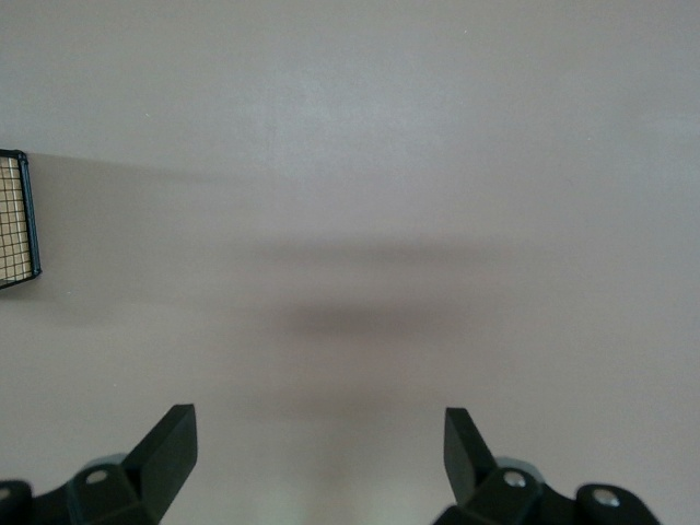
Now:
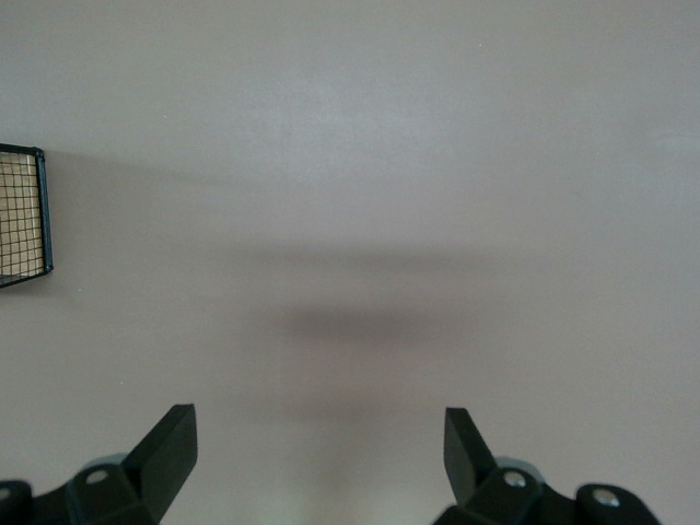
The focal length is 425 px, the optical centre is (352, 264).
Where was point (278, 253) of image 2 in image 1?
[267, 250]
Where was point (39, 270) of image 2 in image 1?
[27, 274]
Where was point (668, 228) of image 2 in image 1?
[663, 213]
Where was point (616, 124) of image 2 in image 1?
[606, 108]
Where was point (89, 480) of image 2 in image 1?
on the gripper
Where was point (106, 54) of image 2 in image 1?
[85, 53]
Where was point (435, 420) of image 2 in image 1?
[434, 418]
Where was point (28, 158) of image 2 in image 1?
[11, 161]
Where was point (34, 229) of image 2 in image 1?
[20, 232]
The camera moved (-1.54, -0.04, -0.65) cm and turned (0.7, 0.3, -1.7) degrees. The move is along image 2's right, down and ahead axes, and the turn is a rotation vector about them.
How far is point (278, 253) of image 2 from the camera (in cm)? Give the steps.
Same point in image 1: (267, 250)
Lens distortion: small
With the camera's turn undone = (267, 250) rotated by (-0.7, -0.3, 1.7) degrees = (265, 253)
Parallax in x = 265 − 278 = -13 px
Pixels from centre = 265 − 352 = -87 px
Depth = (focal length × move right − pixels from centre × move ahead) / parallax = (425 × (-1.54) − (-87) × (-0.65)) / (-13) = (-654.5 − 56.55) / (-13) = -711.05 / (-13) = 54.7 cm
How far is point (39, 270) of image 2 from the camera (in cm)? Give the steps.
Same point in image 1: (27, 274)
Lens distortion: small
With the camera's turn undone = (27, 274) rotated by (-0.7, -0.3, 1.7) degrees = (23, 270)
Parallax in x = 23 − 39 = -16 px
Pixels from centre = 23 − 352 = -329 px
Depth = (focal length × move right − pixels from centre × move ahead) / parallax = (425 × (-1.54) − (-329) × (-0.65)) / (-16) = (-654.5 − 213.85) / (-16) = -868.35 / (-16) = 54.3 cm
